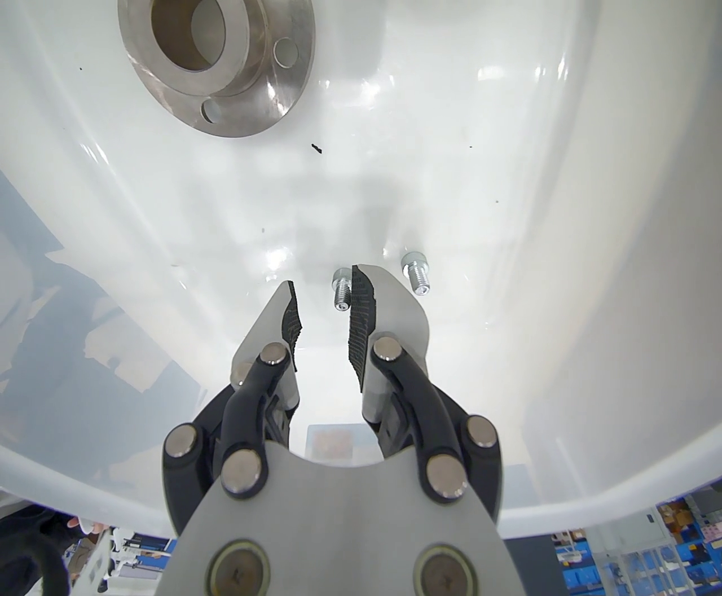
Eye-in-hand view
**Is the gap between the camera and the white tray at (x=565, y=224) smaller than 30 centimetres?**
yep

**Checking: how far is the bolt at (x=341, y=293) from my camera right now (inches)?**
5.1 inches

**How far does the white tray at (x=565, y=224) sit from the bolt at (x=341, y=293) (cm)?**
10.9 centimetres

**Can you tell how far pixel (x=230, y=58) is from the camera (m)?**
0.064 metres

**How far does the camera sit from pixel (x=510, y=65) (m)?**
0.080 metres

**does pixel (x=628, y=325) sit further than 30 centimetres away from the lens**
nope

